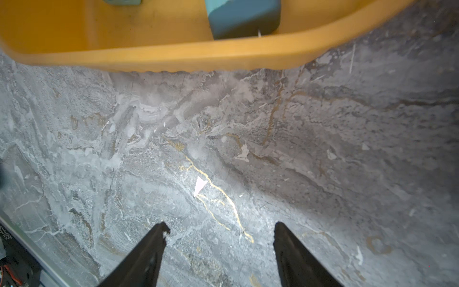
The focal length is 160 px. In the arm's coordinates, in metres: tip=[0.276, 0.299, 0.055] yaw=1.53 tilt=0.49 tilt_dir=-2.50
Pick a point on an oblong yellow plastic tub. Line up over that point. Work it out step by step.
Oblong yellow plastic tub: pixel (155, 36)
Going straight down, the gripper lands at: (239, 202)
Gap right in the picture ≈ -0.075 m
Gap up in the picture ≈ 0.132 m
Picture right, in the arm's axes = (cos(yaw), sin(yaw)) = (cos(1.53), sin(1.53)) = (0.041, 0.999)
Picture up, in the arm's axes = (-sin(yaw), cos(yaw)) = (-0.999, 0.041)
Move = gap right * picture right + gap up * picture up = -0.075 * (0.041, 0.999) + 0.132 * (-0.999, 0.041) = (-0.135, -0.070) m
Goal = tip + move = (0.276, 0.299) + (-0.135, -0.070) = (0.141, 0.229) m
Distance to move = sqrt((-0.135)^2 + (-0.070)^2) = 0.152 m
Already lined up (within 0.02 m)? 0.152 >= 0.02, so no
